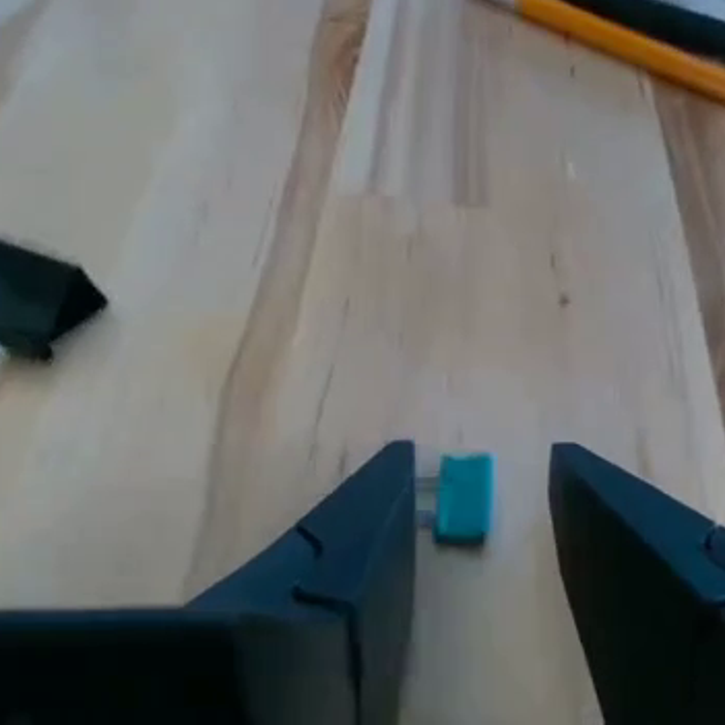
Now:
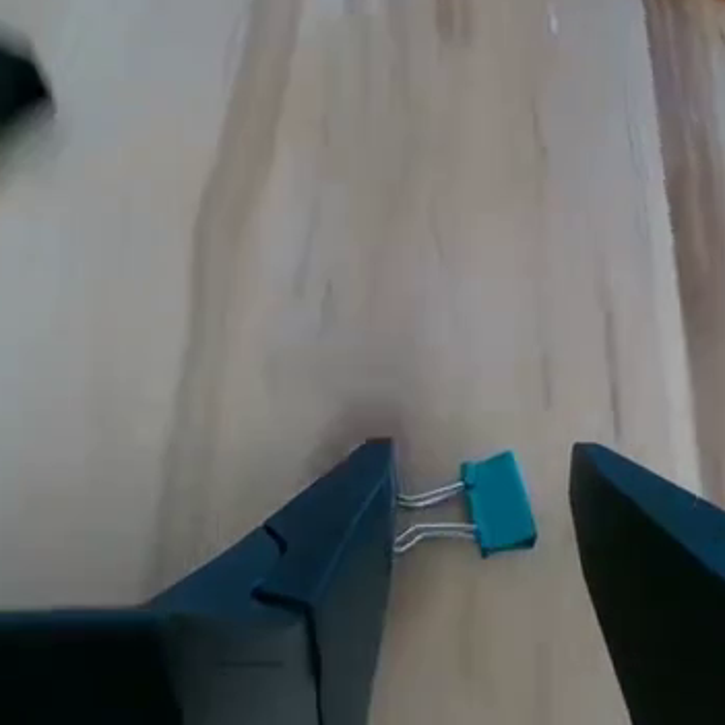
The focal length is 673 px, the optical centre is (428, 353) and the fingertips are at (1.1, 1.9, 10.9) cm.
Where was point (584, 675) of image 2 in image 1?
out of view
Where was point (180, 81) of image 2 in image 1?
[213, 280]
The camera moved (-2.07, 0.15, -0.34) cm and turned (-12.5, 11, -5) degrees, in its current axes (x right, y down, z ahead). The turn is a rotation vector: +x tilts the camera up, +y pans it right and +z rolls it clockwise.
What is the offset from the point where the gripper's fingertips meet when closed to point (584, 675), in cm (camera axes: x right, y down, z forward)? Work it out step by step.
Same point in image 1: out of view, so can't triangulate
Depth by eye ≈ 10.3 cm
Right of the camera = (x - centre x) * depth / focal length = (584 - 428) * 10.3 / 673 = 2.4 cm
Down from the camera = (y - centre y) * depth / focal length = (675 - 353) * 10.3 / 673 = 4.9 cm
Offset = (right, down, depth) - fingertips = (2.4, 4.9, 10.3) - (1.1, 1.9, 10.9) = (1.3, 3.0, -0.6) cm
Is that point where the fingertips would close? no
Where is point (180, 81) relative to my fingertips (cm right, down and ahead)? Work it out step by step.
Same point in image 1: (213, 280)
Lens distortion: small
Corrected for the turn = (213, 280) rotated by (12.5, -11, 5) degrees = (57, 83)
Shift in x = 57 - 180 = -123 px
Pixels from centre = 57 - 428 = -371 px
Depth = (focal length * move right - pixels from centre * move ahead) / shift = (673 * (-2.07) - (-371) * (-0.34)) / (-123) = (-1393.11 - 126.14) / (-123) = -1519.25 / (-123) = 12.4 cm
Right of the camera = (x - centre x) * depth / focal length = (180 - 428) * 12.4 / 673 = -4.6 cm
Down from the camera = (y - centre y) * depth / focal length = (81 - 353) * 12.4 / 673 = -5.0 cm
Offset = (right, down, depth) - fingertips = (-4.6, -5.0, 12.4) - (1.1, 1.9, 10.9) = (-5.7, -6.9, 1.5) cm
Is that point where the fingertips would close? no
